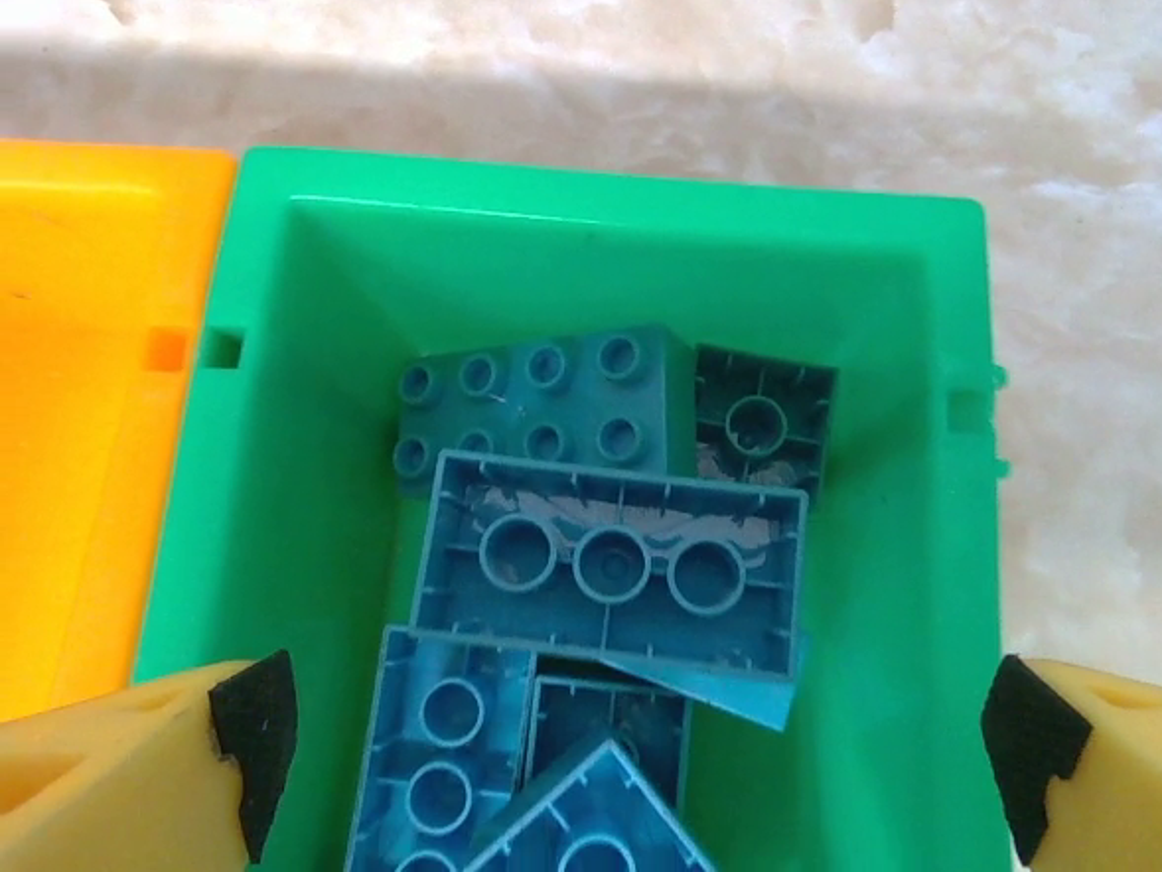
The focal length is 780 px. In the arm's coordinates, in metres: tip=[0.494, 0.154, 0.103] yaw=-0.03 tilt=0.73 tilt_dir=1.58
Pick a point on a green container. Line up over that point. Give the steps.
Green container: at (888, 498)
Going straight down, the gripper lands at: (643, 679)
Error right in the picture ≈ 0.041 m
Error up in the picture ≈ 0.029 m
Picture right, in the arm's axes = (cos(yaw), sin(yaw)) = (cos(-0.03), sin(-0.03)) = (1.000, -0.030)
Picture up, in the arm's axes = (-sin(yaw), cos(yaw)) = (0.030, 1.000)
Move = error right × picture right + error up × picture up = 0.041 × (1.000, -0.030) + 0.029 × (0.030, 1.000) = (0.042, 0.028) m
Goal = tip + move = (0.494, 0.154) + (0.042, 0.028) = (0.536, 0.182) m
Length of the move = √(0.042² + 0.028²) = 0.050 m
Lined up to begin with (within 0.02 m)? 0.050 ≥ 0.02, so no
